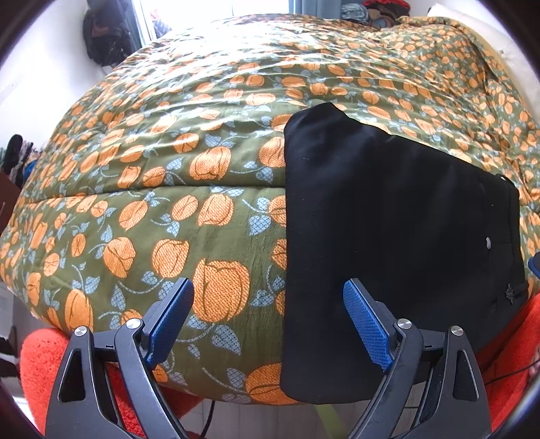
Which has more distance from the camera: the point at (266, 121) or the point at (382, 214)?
the point at (266, 121)

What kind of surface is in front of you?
A table with a patterned cloth

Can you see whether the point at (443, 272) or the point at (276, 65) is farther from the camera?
the point at (276, 65)

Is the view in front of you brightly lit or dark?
The view is brightly lit.

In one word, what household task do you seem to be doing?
Folding

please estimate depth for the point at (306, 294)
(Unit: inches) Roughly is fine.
~5 in

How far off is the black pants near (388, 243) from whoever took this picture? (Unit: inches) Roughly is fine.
~5 in

